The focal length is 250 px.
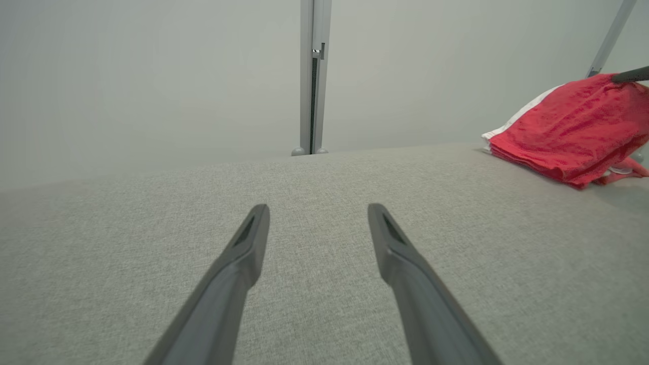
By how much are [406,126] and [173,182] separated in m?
0.668

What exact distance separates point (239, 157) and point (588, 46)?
120.7cm

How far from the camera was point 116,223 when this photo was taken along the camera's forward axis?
22.5 cm

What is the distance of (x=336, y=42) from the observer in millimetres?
584

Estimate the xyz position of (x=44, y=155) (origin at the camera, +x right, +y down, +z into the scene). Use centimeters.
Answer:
(-63.0, -8.7, 53.4)

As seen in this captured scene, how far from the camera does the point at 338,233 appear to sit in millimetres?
222

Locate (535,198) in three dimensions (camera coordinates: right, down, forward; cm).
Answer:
(25.3, 0.6, 28.9)

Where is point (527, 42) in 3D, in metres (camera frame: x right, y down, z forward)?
(0.616, -0.456, 0.717)

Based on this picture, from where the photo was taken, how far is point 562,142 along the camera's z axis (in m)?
0.357

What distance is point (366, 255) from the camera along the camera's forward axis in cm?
20.1

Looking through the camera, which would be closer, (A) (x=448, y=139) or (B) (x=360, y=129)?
(B) (x=360, y=129)

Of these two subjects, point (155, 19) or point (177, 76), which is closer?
point (155, 19)

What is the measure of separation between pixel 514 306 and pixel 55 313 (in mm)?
307

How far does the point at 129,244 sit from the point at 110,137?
1.685 feet

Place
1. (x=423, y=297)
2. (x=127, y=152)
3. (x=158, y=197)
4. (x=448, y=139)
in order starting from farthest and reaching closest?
(x=448, y=139) → (x=127, y=152) → (x=158, y=197) → (x=423, y=297)

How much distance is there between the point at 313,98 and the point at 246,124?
7.39 inches

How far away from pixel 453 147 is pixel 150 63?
2.065 ft

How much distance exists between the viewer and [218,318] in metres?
0.060

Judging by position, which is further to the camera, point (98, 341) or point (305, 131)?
point (305, 131)

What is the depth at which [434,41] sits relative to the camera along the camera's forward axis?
0.644 meters

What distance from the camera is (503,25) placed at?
2.190 ft

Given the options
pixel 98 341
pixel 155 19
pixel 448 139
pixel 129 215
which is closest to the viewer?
pixel 98 341

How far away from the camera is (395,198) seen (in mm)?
274
